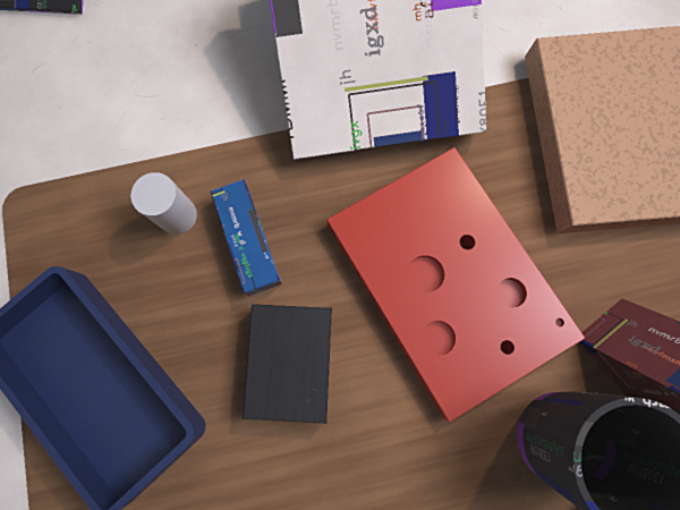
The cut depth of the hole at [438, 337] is 5mm.
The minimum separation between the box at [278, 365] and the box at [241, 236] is 9mm.
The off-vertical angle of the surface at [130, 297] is 90°.
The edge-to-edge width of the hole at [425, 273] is 25mm.
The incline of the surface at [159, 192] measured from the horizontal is 0°.
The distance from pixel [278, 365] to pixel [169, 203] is 122mm.
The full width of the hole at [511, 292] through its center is 20mm.
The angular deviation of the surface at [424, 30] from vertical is 61°.
